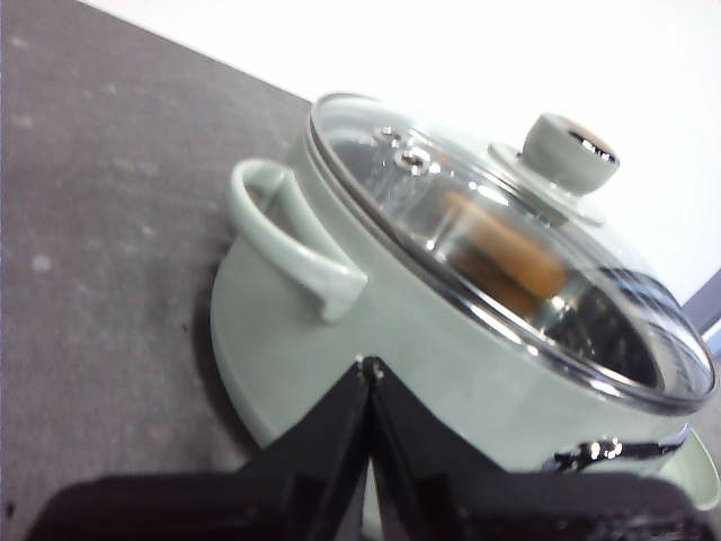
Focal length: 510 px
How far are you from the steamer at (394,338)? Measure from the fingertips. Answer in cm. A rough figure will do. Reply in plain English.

The gap between the jaw tips and the steamer at (394,338) is about 5 cm.

